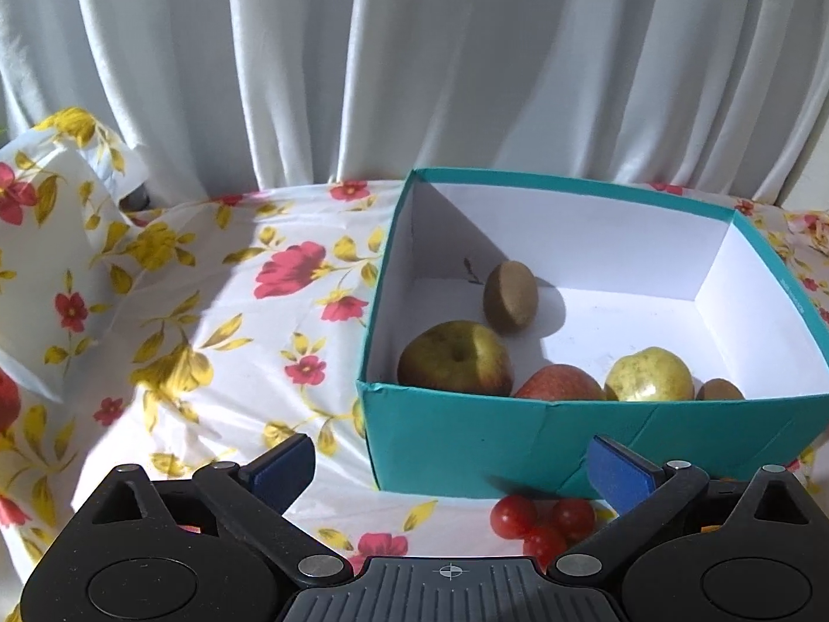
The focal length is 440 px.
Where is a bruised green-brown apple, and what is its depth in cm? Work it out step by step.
Position in the image: (455, 356)
Opposite edges: (404, 350), (509, 361)
Apparent size = √((509 - 404)² + (361 - 350)²) = 106 px
Real size ≈ 6.3 cm
Distance = focal length × real size / apparent size = 440 × 6.3 / 106 = 26.2 cm
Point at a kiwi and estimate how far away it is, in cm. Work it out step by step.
Position in the image: (511, 291)
Opposite edges: (483, 297), (537, 297)
Apparent size = 537 - 483 = 54 px
Real size ≈ 4.3 cm
Distance = focal length × real size / apparent size = 440 × 4.3 / 54 = 35.0 cm
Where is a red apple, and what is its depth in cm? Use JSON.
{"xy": [557, 380], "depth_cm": 22.9}
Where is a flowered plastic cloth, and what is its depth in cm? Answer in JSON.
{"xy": [176, 341], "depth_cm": 32.3}
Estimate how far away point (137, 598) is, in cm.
4.3
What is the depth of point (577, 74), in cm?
43.1
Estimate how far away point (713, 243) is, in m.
0.336
